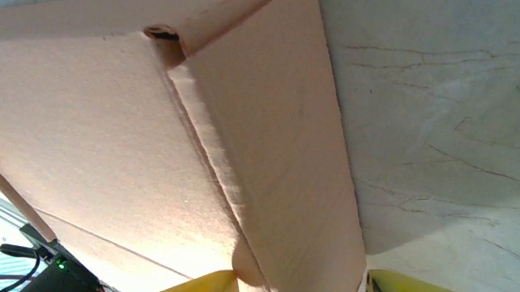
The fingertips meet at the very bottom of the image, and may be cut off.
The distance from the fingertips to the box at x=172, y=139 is 5.1 centimeters.
